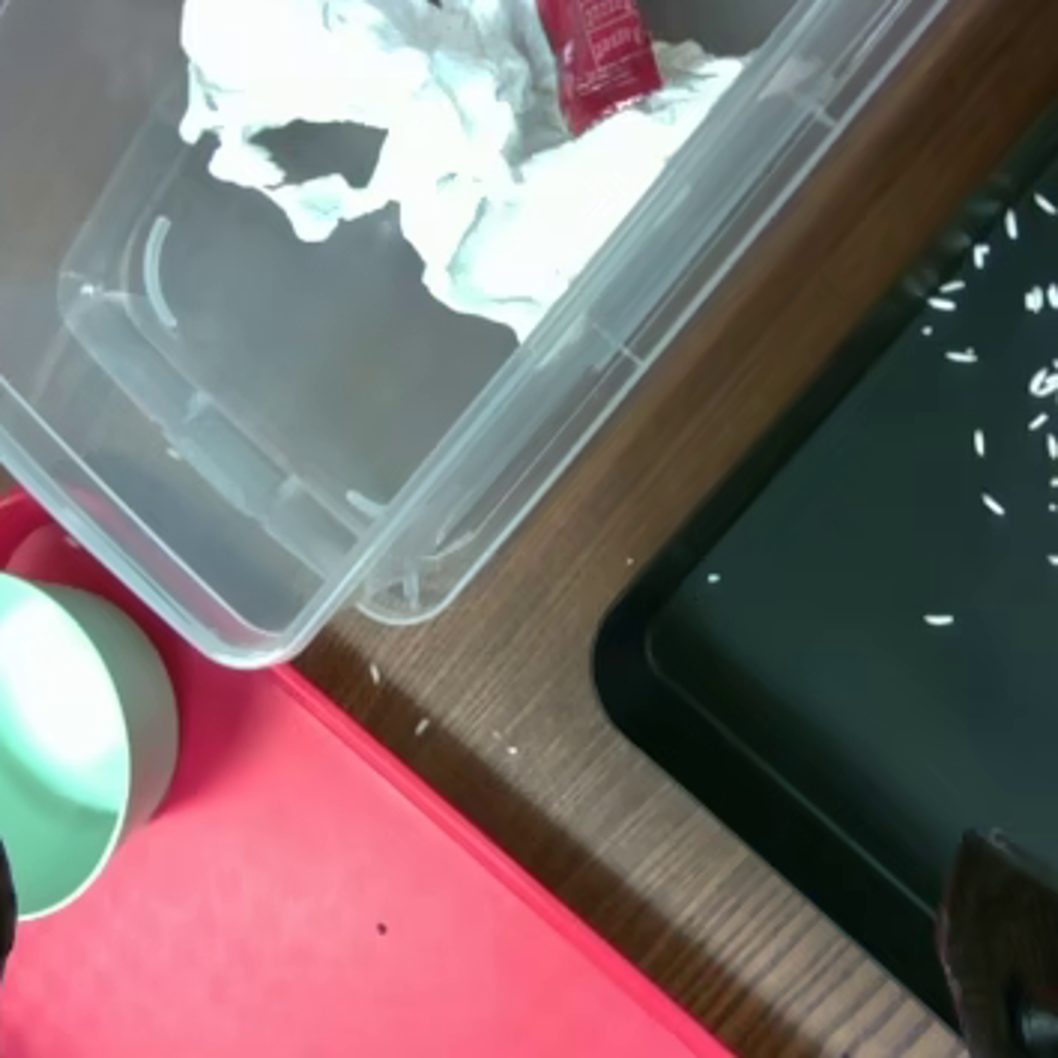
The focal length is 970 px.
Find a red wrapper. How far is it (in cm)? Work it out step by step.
Location: (620, 70)
Edges: (556, 58), (649, 36)
Size in pixels = √((649 - 556)² + (58 - 36)²) = 96 px
Real size ≈ 2.7 cm
Depth = focal length × real size / size in pixels = 970 × 2.7 / 96 = 27.3 cm
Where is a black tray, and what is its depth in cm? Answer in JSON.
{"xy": [865, 730], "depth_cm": 28.0}
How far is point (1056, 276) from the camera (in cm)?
25.7
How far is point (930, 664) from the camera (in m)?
0.273
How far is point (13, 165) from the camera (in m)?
0.293
